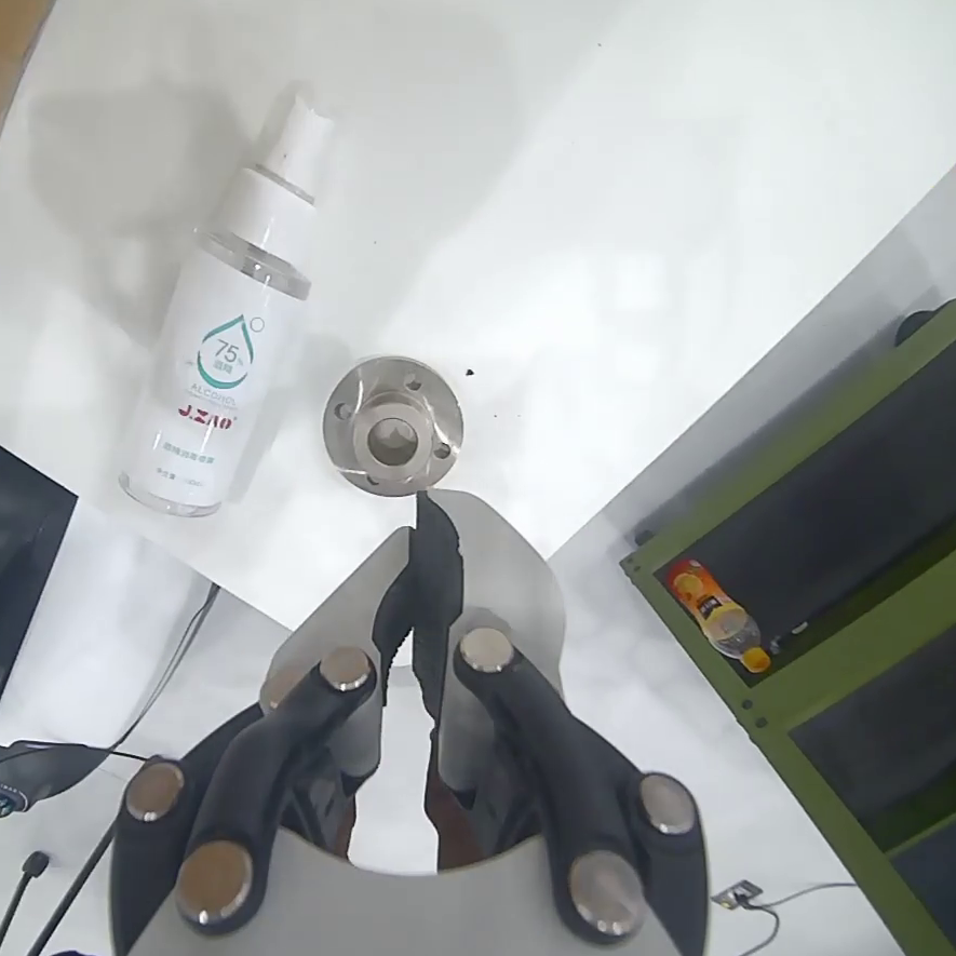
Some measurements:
How about the white spray bottle near 232,323, does it exceed 28 mm across? Reply YES or NO.
Answer:
YES
Along its longest axis, how long is the white spray bottle near 232,323?
Answer:
150 mm
In this picture, how far from the camera is the white spray bottle near 232,323?
Answer:
164 mm
